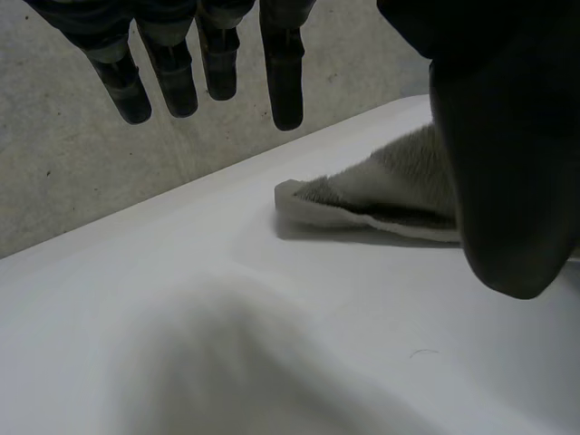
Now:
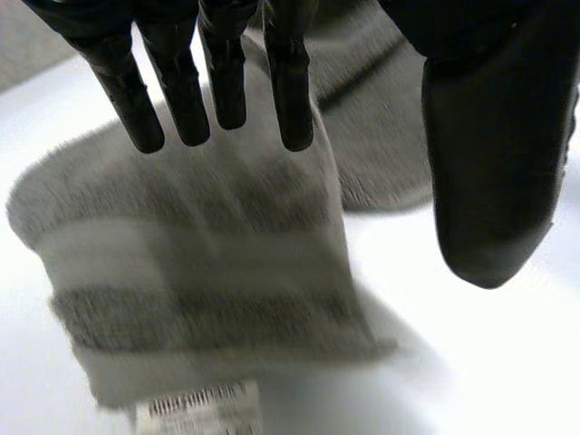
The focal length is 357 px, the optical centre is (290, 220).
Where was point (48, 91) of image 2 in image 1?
[87, 244]
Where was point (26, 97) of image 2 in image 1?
[61, 249]
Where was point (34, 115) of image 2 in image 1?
[66, 270]
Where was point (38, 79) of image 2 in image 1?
[78, 231]
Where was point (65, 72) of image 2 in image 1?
[109, 225]
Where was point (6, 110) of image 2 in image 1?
[34, 263]
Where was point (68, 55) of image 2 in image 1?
[115, 209]
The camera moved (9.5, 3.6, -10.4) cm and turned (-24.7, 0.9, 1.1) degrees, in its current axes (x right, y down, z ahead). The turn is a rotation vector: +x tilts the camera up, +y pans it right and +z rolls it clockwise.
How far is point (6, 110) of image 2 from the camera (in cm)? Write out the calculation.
Match in image 1: (34, 263)
Lens distortion: small
Without the rotation = (34, 263) rotated by (24.7, -0.9, -1.1) degrees = (14, 110)
Shift in x = 14 - 6 = 8 px, too small to triangulate
Estimated depth ≈ 56.2 cm
